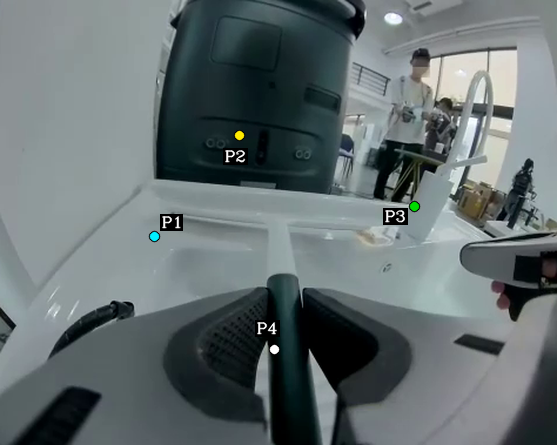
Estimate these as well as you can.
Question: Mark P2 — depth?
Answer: About 393 mm.

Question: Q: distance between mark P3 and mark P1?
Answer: About 373 mm.

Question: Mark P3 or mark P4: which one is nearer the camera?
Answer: Mark P4.

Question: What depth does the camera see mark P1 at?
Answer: About 162 mm.

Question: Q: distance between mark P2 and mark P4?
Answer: About 422 mm.

